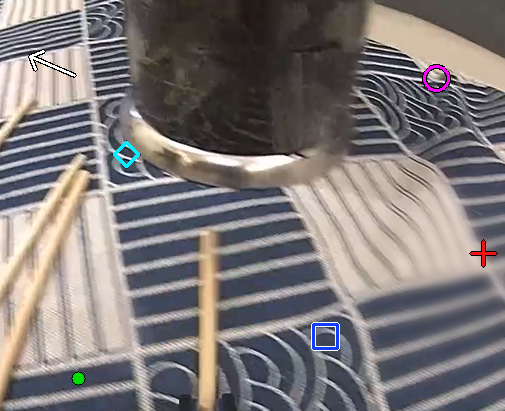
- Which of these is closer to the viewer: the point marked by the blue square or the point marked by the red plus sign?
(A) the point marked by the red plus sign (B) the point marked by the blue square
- (B) the point marked by the blue square
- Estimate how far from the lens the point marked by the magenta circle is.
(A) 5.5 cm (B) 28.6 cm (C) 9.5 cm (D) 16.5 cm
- (B) 28.6 cm
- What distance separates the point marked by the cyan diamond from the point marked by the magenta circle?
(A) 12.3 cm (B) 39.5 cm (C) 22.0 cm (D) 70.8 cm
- (C) 22.0 cm
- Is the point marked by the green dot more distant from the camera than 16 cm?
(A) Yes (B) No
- (B) No
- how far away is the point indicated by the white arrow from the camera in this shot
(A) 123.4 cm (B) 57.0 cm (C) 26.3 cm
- (C) 26.3 cm
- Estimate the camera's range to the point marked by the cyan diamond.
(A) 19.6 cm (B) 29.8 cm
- (A) 19.6 cm
